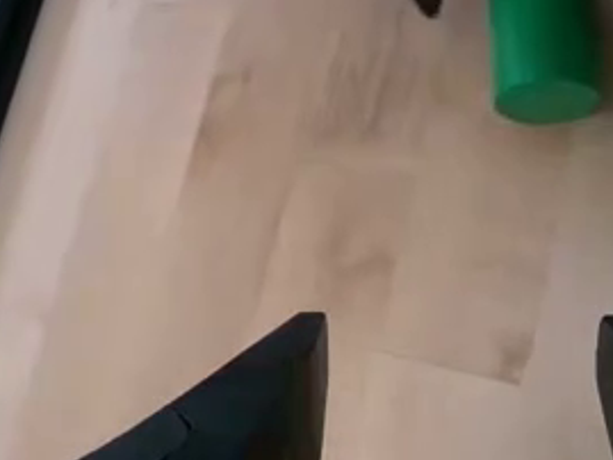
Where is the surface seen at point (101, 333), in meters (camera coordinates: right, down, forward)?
(-0.076, 0.039, 0.287)

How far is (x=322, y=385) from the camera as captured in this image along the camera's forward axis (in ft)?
0.334

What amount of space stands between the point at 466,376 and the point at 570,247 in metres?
0.048

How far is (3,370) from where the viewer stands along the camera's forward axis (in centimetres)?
31.0

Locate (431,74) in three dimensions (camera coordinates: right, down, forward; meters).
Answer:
(0.041, -0.051, 0.237)

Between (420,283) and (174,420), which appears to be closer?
(174,420)

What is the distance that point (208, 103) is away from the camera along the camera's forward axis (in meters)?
0.285

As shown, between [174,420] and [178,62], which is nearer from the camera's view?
[174,420]

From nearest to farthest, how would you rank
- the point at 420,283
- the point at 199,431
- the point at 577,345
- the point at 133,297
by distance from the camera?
the point at 199,431, the point at 577,345, the point at 420,283, the point at 133,297

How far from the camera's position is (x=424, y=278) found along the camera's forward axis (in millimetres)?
222

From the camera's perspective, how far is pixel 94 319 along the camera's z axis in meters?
0.290

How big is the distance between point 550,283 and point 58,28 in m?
0.251

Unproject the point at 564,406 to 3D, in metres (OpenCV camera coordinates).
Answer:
(0.069, 0.048, 0.192)

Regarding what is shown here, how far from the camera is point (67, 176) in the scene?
31.8 cm

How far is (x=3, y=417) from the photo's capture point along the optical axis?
0.305 meters

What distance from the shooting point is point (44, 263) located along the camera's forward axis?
1.026 feet

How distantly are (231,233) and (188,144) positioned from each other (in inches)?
1.70

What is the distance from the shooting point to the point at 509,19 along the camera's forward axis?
200 mm

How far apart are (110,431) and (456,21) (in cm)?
18.7

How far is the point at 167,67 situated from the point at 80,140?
0.164ft

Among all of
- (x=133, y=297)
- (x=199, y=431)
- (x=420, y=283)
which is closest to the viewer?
(x=199, y=431)

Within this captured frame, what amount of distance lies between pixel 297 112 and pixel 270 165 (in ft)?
0.068

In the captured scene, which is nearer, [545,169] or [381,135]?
[545,169]
